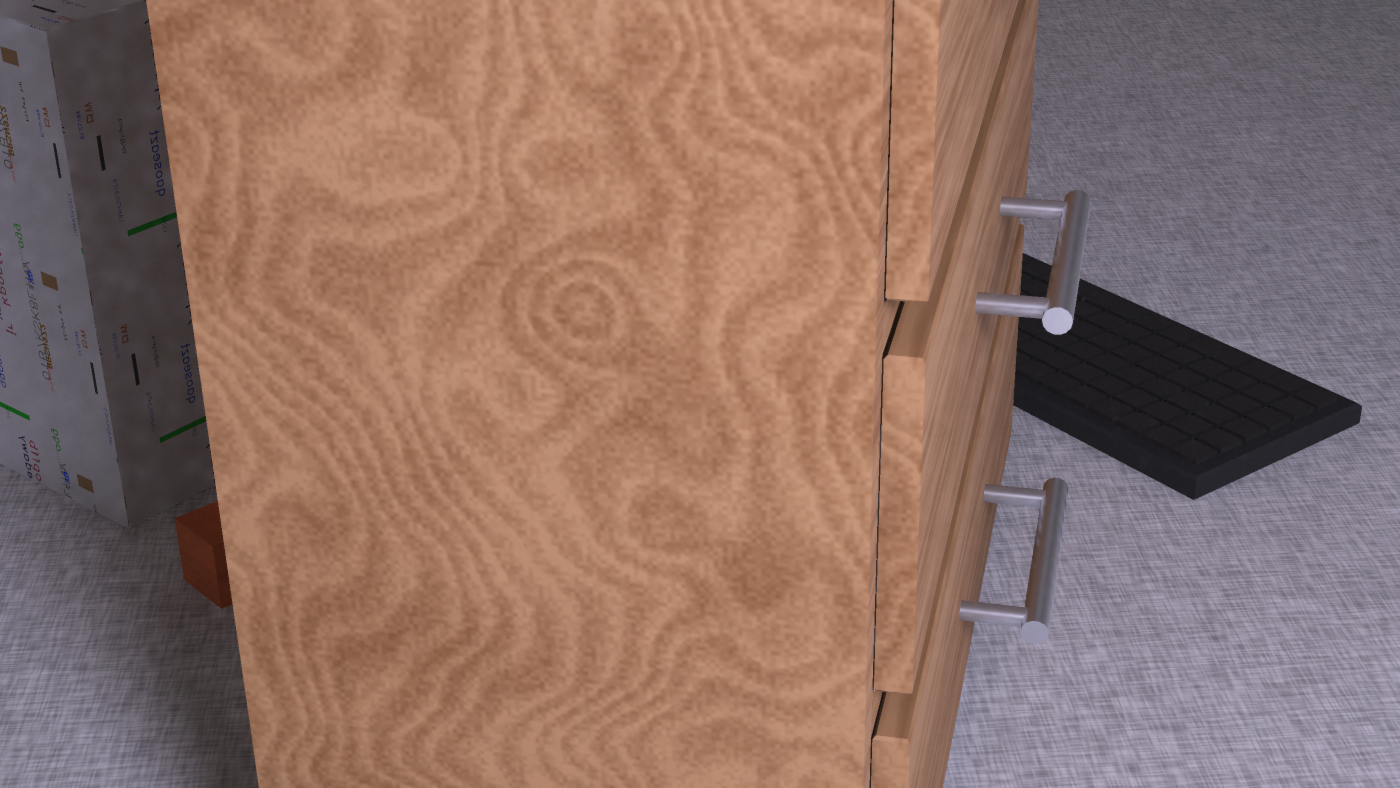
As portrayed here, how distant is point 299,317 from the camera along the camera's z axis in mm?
604

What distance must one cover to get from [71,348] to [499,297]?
1.572 ft

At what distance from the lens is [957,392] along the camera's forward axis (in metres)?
0.710

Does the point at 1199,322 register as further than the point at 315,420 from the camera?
Yes

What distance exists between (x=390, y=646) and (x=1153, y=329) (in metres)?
0.640

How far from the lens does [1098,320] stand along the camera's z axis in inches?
46.61

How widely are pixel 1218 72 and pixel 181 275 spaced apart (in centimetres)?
91.2

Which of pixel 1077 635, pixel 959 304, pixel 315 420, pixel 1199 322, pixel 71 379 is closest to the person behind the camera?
pixel 315 420

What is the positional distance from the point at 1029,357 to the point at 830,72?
63.1 cm

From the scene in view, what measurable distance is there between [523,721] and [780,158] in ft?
0.698

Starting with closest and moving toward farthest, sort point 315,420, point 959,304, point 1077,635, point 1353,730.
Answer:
point 315,420 → point 959,304 → point 1353,730 → point 1077,635

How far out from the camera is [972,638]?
3.064 feet

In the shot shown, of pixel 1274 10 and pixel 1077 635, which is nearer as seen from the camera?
pixel 1077 635

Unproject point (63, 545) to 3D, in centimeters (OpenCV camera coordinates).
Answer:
(-31.3, 7.4, 101.6)

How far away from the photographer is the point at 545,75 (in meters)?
0.552

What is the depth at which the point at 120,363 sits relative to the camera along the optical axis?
39.11 inches

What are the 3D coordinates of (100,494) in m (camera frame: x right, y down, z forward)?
(-0.299, 0.050, 1.033)

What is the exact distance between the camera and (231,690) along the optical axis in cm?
90.7

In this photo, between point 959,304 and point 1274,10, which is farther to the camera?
point 1274,10

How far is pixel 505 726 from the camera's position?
2.159ft

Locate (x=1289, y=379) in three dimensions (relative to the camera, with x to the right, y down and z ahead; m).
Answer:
(0.318, -0.008, 1.116)

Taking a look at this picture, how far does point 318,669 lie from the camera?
2.180 ft

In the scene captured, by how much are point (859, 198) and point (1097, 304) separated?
0.682m
